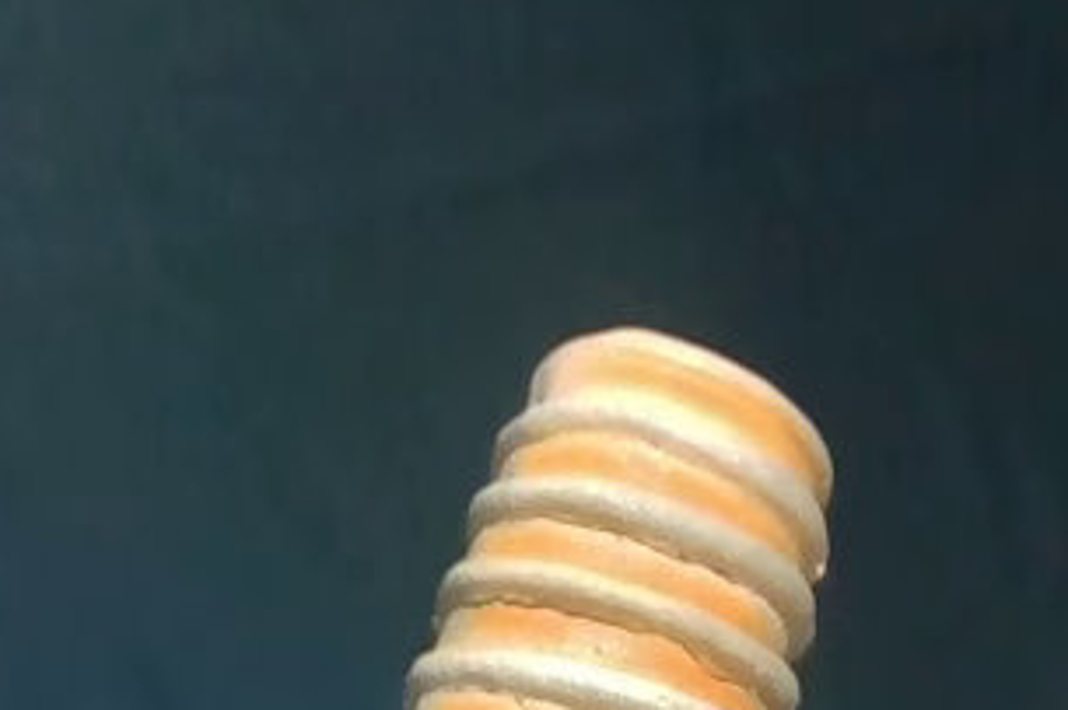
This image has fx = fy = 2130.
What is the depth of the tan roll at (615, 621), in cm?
36.4
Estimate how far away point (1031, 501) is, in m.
0.414
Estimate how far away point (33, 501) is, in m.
0.370
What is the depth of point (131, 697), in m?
0.363
